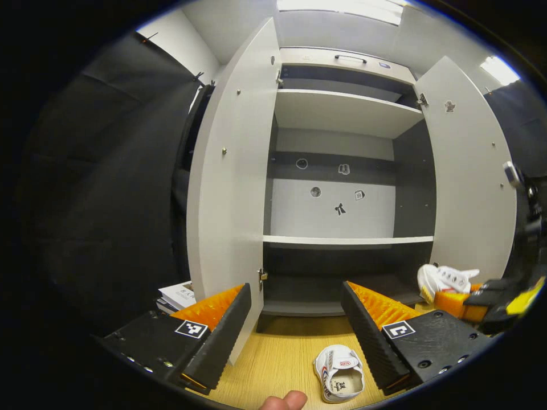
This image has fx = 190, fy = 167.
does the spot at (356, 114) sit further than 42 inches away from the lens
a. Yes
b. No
b. No
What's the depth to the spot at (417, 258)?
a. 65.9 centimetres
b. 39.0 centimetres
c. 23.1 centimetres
b. 39.0 centimetres
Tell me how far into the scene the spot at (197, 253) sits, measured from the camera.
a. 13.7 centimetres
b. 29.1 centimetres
a. 13.7 centimetres
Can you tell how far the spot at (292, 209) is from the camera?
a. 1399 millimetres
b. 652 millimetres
b. 652 millimetres
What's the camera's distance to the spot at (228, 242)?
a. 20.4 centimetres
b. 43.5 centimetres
a. 20.4 centimetres
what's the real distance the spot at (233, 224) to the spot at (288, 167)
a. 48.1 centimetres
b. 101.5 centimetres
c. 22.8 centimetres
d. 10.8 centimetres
a. 48.1 centimetres
